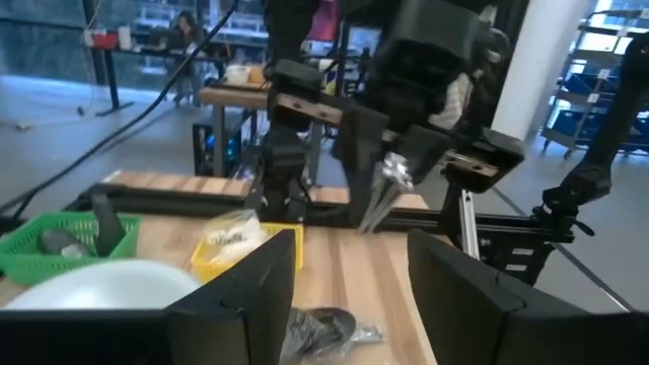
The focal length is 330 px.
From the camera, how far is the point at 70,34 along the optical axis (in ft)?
13.038

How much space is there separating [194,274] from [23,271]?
0.213 m

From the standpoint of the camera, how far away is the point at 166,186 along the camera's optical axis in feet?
2.451

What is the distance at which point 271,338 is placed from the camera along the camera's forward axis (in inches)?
2.88

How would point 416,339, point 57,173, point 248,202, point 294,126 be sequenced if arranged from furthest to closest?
1. point 57,173
2. point 248,202
3. point 416,339
4. point 294,126

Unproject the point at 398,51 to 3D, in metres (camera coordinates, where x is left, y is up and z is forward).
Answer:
(-0.045, 0.085, 0.206)

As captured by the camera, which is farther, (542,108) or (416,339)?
(542,108)

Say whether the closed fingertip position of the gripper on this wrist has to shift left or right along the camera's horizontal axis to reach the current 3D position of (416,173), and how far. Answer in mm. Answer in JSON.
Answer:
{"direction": "right", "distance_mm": 53}

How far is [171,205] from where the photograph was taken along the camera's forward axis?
657 mm

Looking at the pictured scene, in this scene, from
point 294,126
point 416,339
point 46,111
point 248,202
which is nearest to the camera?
point 294,126

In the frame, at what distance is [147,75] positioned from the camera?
4.094 meters

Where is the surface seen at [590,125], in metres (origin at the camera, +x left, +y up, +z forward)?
(-3.071, 0.703, 3.772)

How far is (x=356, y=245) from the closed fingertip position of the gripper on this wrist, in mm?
519

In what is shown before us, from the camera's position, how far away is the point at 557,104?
13.453 feet

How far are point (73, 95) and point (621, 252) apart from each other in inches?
237.42

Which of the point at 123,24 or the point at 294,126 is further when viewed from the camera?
the point at 123,24

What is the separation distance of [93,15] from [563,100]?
18.967 ft

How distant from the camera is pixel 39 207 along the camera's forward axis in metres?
2.044

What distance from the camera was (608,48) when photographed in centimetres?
394.9

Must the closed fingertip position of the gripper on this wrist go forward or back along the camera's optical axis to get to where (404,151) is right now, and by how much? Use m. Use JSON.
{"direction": "forward", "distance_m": 0.115}

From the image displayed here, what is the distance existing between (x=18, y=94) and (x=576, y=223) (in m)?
5.588

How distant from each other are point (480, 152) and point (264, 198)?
471 millimetres

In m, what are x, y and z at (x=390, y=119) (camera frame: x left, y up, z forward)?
(-0.046, 0.048, 0.235)

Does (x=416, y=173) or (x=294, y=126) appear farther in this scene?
(x=294, y=126)

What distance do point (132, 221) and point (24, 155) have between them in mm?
3029

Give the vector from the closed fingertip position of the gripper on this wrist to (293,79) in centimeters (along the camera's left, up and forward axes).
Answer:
(3.3, 9.1, 11.4)

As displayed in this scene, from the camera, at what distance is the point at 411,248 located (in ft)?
0.331
